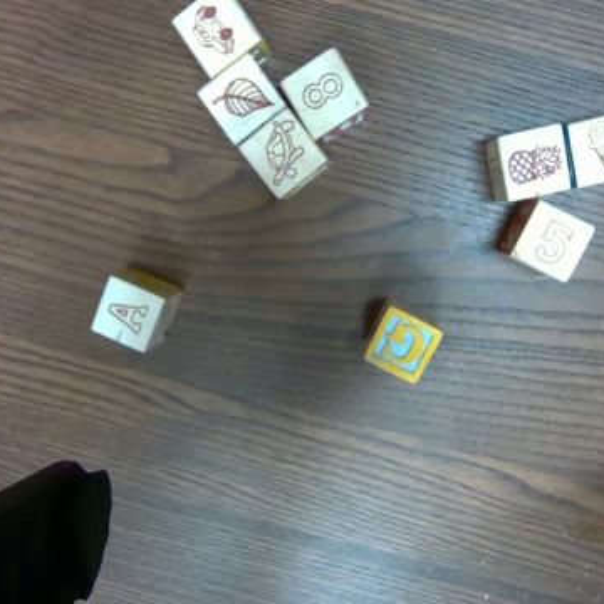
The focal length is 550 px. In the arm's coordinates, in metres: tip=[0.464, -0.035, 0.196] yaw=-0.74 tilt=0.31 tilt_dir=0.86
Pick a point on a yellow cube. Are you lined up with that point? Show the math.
Yellow cube: at (406, 338)
Where the gripper would land: (359, 311)
Offset right in the image ≈ 0.024 m
Offset up in the image ≈ -0.008 m
Image right, in the arm's axes = (cos(yaw), sin(yaw)) = (cos(-0.74), sin(-0.74)) = (0.738, -0.674)
Image up, in the arm's axes = (-sin(yaw), cos(yaw)) = (0.674, 0.738)
Move = offset right · image right + offset up · image up = 0.024 · (0.738, -0.674) + (-0.008) · (0.674, 0.738) = (0.012, -0.022) m
Target = tip + move = (0.464, -0.035) + (0.012, -0.022) = (0.476, -0.057) m
Length of the move = √(0.012² + (-0.022)²) = 0.025 m
Lined up (within 0.02 m)? 0.025 ≥ 0.02, so no
